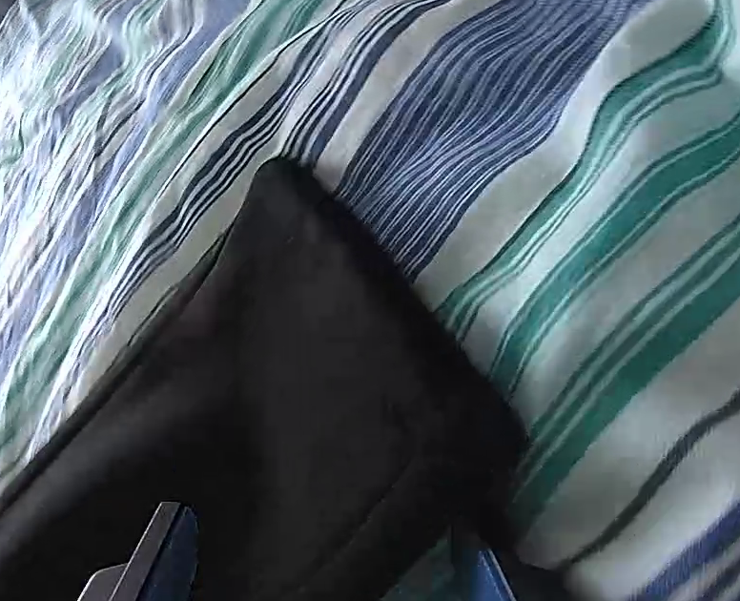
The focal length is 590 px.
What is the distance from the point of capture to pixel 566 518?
0.329 feet

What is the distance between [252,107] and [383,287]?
0.469 feet

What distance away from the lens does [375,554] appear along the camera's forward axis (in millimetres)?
110

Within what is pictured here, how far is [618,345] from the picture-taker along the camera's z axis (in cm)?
10.6

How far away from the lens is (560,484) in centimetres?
10.3

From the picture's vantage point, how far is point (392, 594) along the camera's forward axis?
11.0 centimetres

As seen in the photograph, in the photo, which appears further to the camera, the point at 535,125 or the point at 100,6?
the point at 100,6

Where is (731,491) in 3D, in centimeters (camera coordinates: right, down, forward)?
(6.3, 3.0, 8.3)

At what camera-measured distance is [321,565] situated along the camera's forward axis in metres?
0.12

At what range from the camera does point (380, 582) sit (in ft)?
0.36

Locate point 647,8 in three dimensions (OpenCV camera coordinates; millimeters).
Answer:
(73, -77, 126)

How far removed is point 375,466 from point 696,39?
0.12 metres

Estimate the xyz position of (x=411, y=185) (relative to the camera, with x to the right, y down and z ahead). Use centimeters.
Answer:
(1.2, -3.3, 16.6)

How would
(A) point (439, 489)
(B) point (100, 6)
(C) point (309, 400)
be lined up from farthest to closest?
1. (B) point (100, 6)
2. (C) point (309, 400)
3. (A) point (439, 489)

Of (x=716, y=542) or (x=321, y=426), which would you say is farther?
(x=321, y=426)

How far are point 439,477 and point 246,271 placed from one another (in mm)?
88

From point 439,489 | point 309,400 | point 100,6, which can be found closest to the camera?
point 439,489

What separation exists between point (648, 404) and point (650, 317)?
17 mm

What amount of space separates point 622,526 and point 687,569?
0.050 ft

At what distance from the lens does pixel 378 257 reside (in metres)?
0.15

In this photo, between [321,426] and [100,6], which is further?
[100,6]

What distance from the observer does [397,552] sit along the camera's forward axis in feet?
0.36

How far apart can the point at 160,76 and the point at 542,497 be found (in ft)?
1.14
